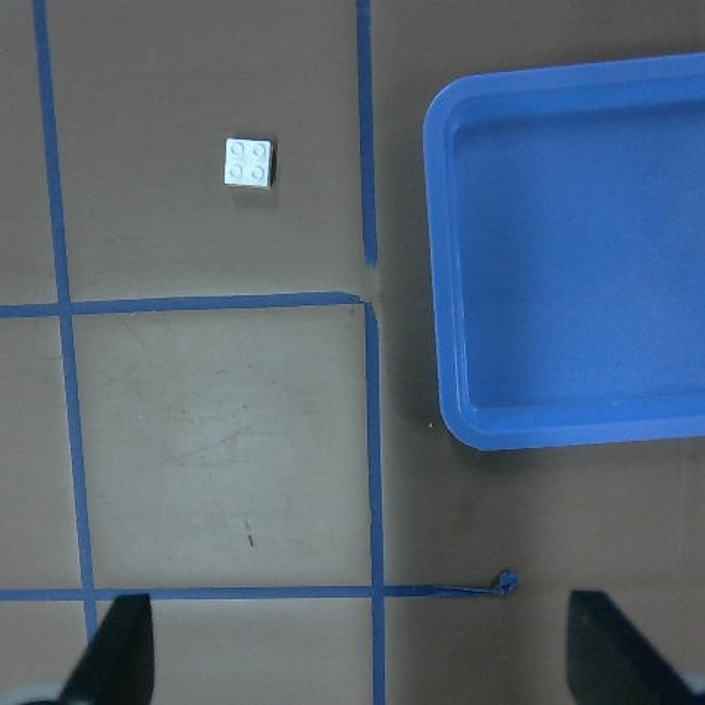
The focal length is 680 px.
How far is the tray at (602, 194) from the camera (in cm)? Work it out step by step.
Actual span: about 26.3 cm
Edges: (598, 64), (622, 439)
Apparent span = sqrt((622 - 598)^2 + (439 - 64)^2) = 376 px
Distance = focal length * actual span / apparent span = 680 * 26.3 / 376 = 47.6 cm
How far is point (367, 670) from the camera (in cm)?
56.7
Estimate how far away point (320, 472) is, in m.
0.55
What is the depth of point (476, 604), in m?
0.55
